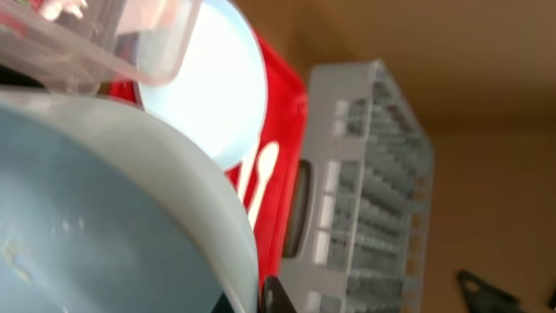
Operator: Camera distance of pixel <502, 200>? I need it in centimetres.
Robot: approximately 94.5 cm
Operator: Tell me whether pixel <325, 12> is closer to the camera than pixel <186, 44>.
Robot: no
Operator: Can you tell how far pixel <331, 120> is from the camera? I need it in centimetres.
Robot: approximately 54.5 cm
